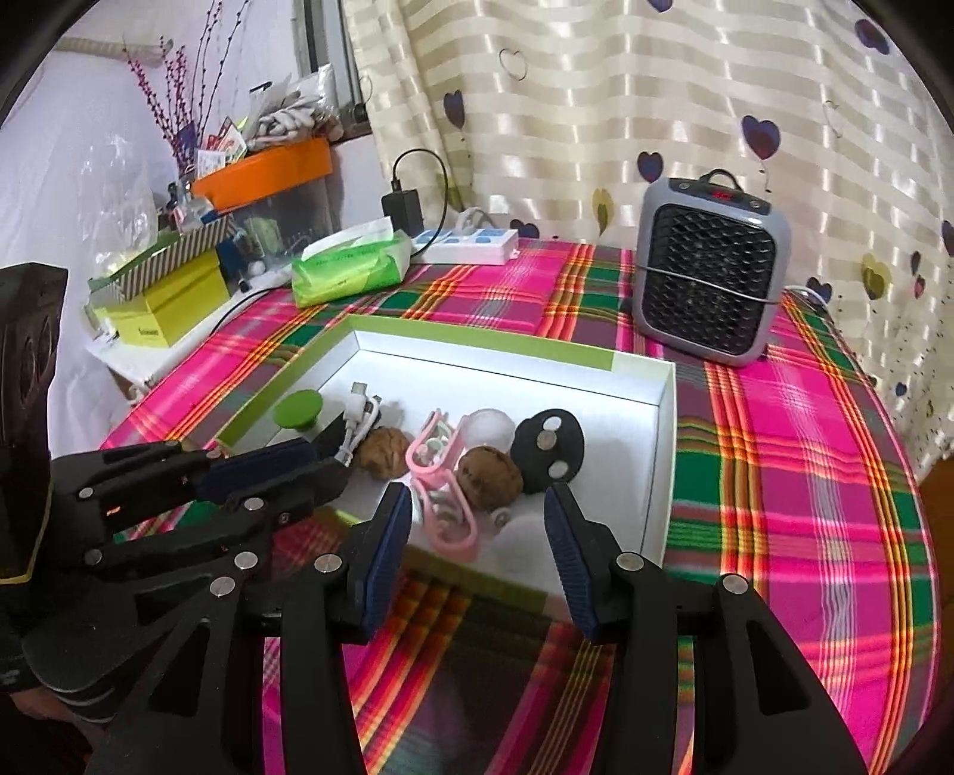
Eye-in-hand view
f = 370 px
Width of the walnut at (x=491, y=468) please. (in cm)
The walnut at (x=491, y=468) measures 2.7 centimetres across.
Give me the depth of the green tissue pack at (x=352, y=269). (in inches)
The z-distance from the camera to the green tissue pack at (x=352, y=269) is 15.1 inches.
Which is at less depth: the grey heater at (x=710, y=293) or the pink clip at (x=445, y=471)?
In the comparison between the grey heater at (x=710, y=293) and the pink clip at (x=445, y=471), the closer to the camera is the pink clip.
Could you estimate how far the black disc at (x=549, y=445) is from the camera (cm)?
The range from the camera to the black disc at (x=549, y=445) is 17.4 centimetres.
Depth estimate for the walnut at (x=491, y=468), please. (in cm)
The range from the camera to the walnut at (x=491, y=468) is 16.7 centimetres.
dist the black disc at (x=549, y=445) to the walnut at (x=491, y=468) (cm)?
As the crow flies, the black disc at (x=549, y=445) to the walnut at (x=491, y=468) is 3.1 centimetres.
